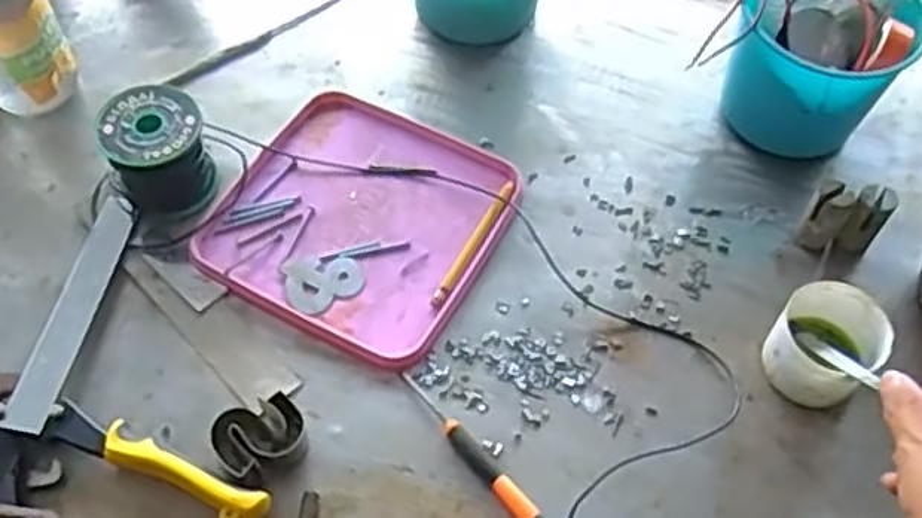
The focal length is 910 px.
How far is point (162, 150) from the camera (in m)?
0.607
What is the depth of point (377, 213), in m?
0.647
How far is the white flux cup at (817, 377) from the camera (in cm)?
58.4
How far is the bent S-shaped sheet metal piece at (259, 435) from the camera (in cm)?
54.8
